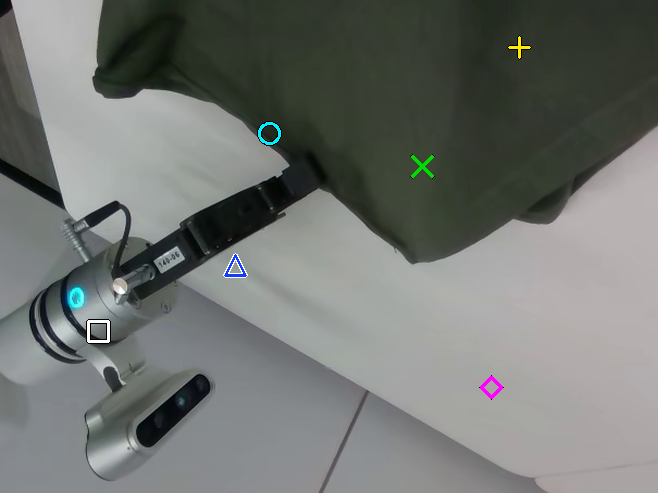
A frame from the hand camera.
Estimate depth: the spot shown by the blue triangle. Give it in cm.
63.0cm
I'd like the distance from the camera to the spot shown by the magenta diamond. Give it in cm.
58.9cm
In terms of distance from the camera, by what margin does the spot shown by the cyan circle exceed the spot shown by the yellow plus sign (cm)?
13.5cm
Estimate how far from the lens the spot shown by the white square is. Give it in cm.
38.9cm
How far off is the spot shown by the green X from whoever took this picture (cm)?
31.1cm
